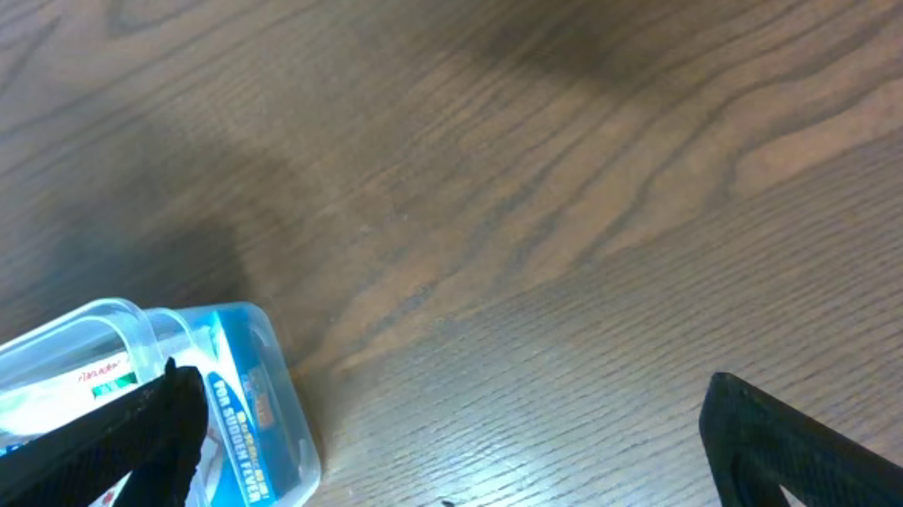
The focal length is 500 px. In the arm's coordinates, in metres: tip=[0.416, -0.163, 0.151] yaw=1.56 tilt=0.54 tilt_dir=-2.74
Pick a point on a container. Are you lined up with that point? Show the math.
Container: pixel (50, 376)
Spot straight below the gripper: (529, 316)
Error right in the picture: about -0.202 m
Error up in the picture: about -0.024 m
Picture right, in the arm's axes = (cos(yaw), sin(yaw)) = (cos(1.56), sin(1.56)) = (0.011, 1.000)
Picture up, in the arm's axes = (-sin(yaw), cos(yaw)) = (-1.000, 0.011)
Move = error right * picture right + error up * picture up = -0.202 * (0.011, 1.000) + (-0.024) * (-1.000, 0.011) = (0.022, -0.202) m
Goal = tip + move = (0.416, -0.163) + (0.022, -0.202) = (0.438, -0.365) m
Distance to move = sqrt(0.022^2 + (-0.202)^2) = 0.203 m
Lined up (within 0.02 m)? 0.203 >= 0.02, so no
